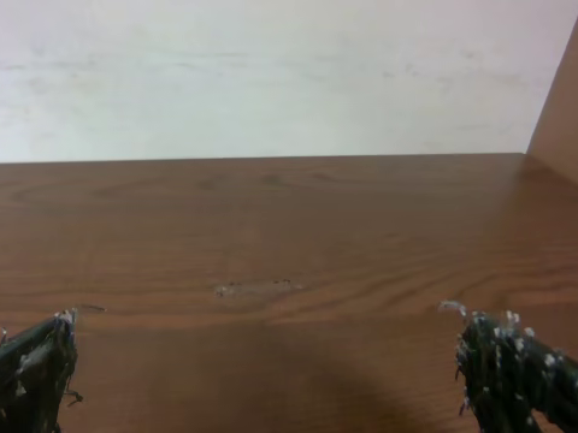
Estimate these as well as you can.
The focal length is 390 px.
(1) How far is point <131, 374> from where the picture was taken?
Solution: I'd say 276 mm.
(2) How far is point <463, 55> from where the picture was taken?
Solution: I'd say 617 mm.
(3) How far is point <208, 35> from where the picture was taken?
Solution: I'd say 530 mm.
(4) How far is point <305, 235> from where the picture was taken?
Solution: I'd say 450 mm.
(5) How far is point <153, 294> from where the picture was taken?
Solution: I'd say 349 mm.
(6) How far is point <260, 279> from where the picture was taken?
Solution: I'd say 377 mm.
